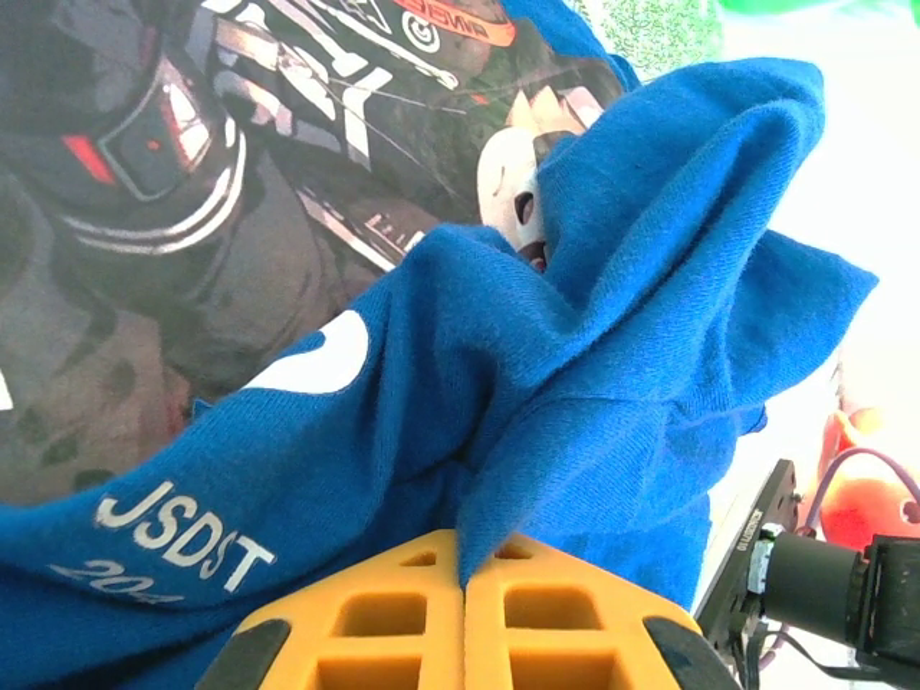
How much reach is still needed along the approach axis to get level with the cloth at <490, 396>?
0.3 in

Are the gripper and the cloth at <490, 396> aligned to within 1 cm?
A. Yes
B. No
B

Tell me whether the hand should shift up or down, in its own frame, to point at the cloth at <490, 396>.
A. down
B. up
B

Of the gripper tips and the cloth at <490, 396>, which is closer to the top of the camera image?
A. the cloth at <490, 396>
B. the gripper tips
A

